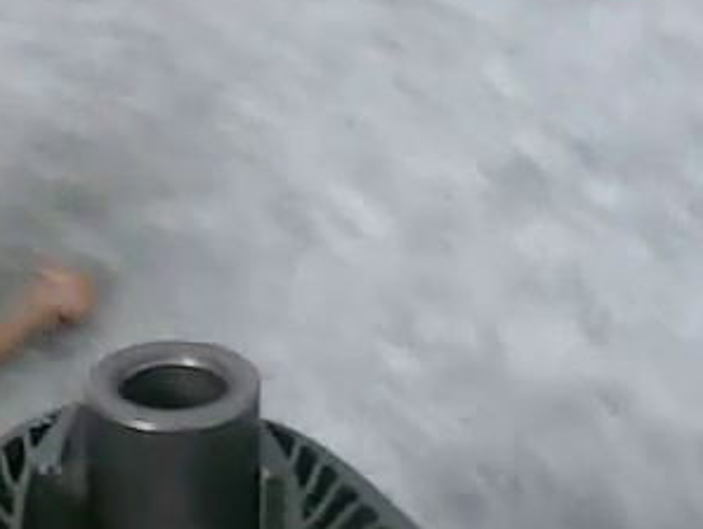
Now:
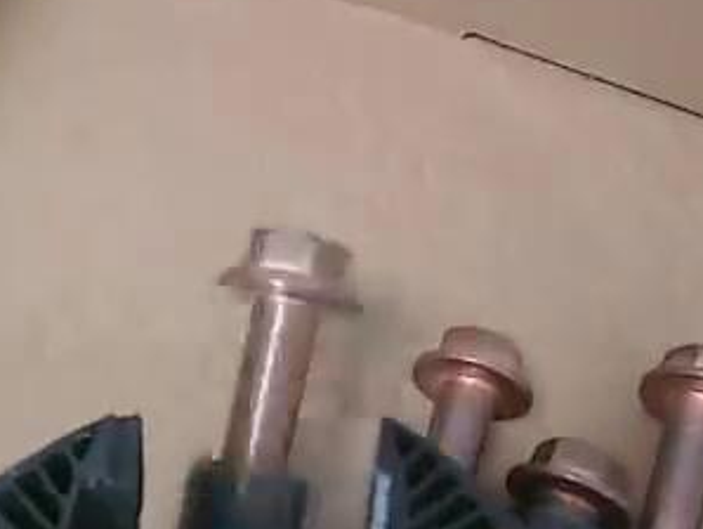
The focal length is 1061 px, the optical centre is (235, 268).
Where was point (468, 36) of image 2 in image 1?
out of view
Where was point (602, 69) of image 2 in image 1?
out of view
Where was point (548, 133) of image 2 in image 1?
out of view
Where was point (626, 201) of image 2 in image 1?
out of view
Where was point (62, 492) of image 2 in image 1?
on the gripper
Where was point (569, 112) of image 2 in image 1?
out of view
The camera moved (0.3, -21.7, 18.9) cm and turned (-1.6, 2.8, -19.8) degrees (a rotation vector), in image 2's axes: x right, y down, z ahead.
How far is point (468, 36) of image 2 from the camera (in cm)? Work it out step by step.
Same point in image 1: out of view, so can't triangulate
Estimated depth ≈ 24.0 cm
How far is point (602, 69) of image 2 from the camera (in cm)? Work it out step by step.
Same point in image 1: out of view, so can't triangulate
Estimated depth ≈ 23.7 cm
